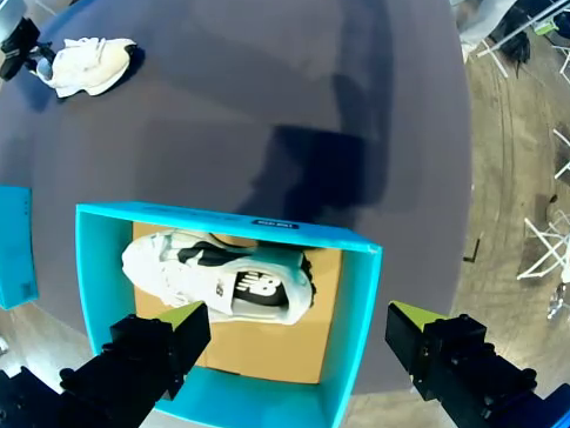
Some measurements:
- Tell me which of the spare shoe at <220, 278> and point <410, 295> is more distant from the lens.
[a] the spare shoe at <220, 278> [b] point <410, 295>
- b
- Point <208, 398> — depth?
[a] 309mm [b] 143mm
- a
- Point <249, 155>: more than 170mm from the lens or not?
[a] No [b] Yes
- b
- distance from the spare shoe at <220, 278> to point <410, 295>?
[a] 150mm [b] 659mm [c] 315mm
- c
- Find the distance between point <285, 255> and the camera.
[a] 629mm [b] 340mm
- b
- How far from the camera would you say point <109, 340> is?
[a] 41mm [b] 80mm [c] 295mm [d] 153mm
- c
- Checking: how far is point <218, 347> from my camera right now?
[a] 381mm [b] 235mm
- a
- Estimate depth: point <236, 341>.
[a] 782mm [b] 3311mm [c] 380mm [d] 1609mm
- c
